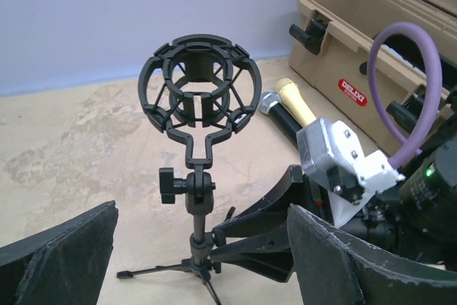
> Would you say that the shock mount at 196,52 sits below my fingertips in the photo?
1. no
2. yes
1.
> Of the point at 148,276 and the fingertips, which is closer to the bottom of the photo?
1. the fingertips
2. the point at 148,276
2.
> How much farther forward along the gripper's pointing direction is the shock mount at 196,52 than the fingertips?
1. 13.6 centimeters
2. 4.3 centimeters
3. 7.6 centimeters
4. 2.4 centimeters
1.
